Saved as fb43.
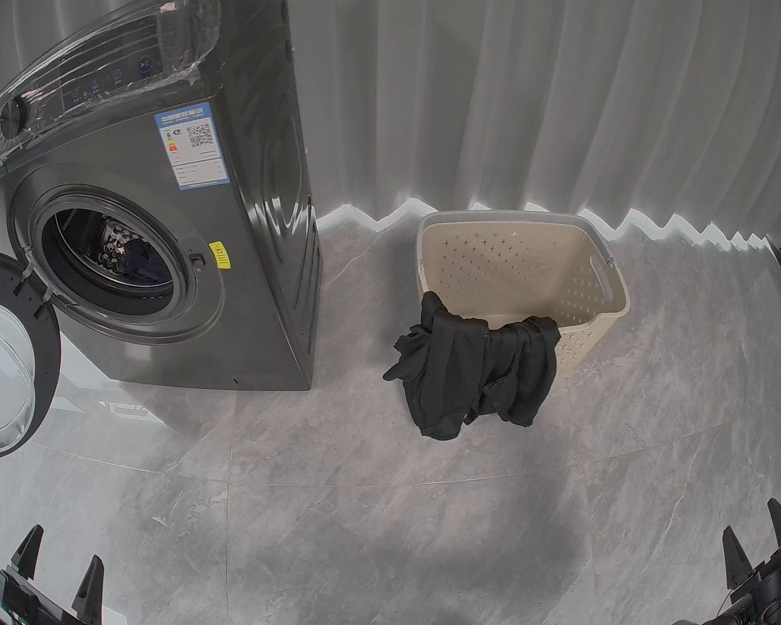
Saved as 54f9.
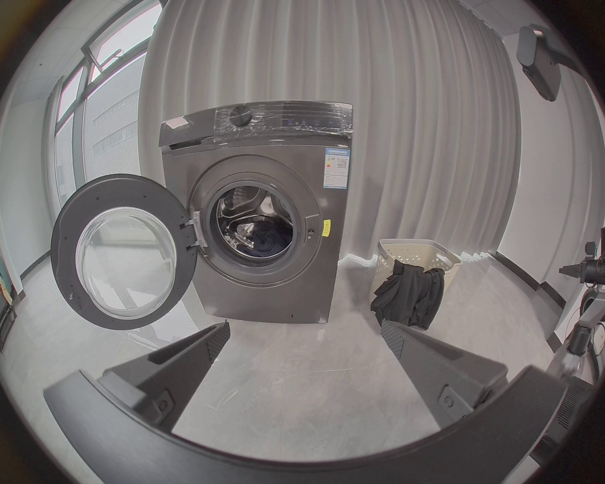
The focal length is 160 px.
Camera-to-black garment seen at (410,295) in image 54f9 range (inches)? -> 20.6 inches
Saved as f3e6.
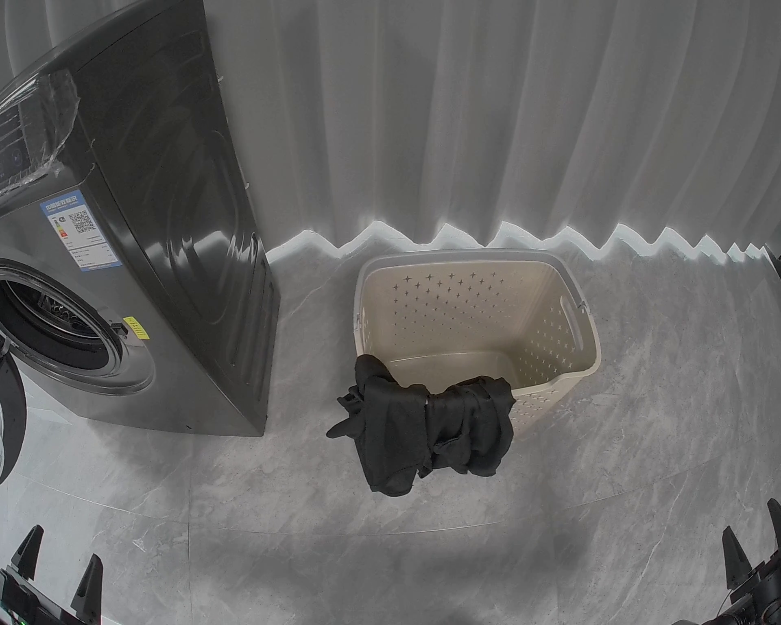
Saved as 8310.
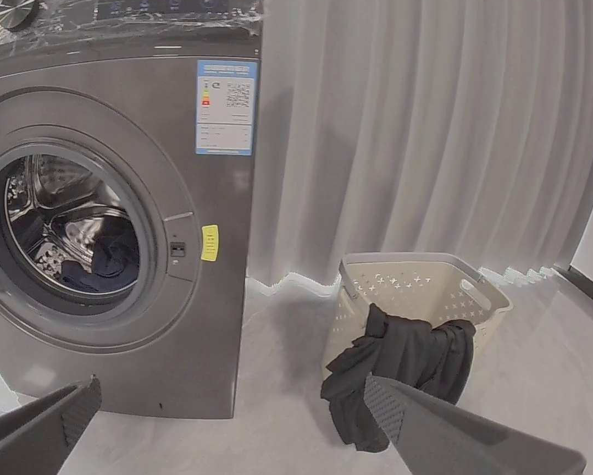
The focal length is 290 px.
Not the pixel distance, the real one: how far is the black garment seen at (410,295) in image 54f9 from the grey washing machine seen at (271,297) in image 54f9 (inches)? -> 21.1 inches
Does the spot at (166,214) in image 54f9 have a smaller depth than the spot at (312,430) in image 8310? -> Yep
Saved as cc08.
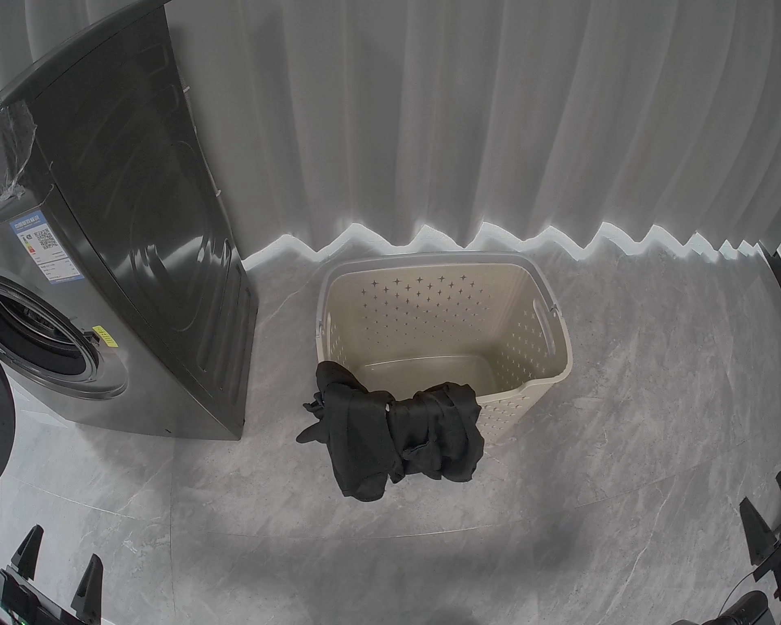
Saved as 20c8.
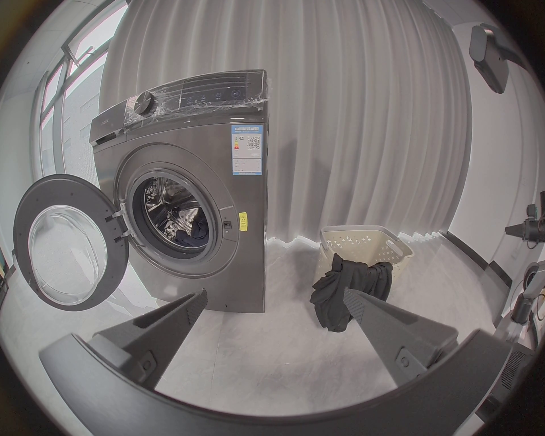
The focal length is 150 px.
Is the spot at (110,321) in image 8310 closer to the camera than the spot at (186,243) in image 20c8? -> Yep
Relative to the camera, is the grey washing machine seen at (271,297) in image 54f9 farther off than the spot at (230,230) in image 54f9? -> Nope
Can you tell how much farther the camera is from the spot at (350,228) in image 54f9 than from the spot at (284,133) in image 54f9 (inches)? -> 30.3 inches
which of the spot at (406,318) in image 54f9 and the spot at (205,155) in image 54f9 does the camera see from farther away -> The spot at (406,318) in image 54f9
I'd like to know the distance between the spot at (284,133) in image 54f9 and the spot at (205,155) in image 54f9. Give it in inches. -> 9.2 inches
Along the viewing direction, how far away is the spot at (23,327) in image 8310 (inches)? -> 14.3 inches
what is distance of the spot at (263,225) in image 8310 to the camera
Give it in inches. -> 39.6 inches
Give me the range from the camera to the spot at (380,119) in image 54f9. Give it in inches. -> 31.1 inches
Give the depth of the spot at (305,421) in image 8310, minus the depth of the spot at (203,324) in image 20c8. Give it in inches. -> 4.4 inches
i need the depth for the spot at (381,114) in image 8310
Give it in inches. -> 37.3 inches
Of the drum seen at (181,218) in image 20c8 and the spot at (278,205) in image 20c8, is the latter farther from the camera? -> Yep
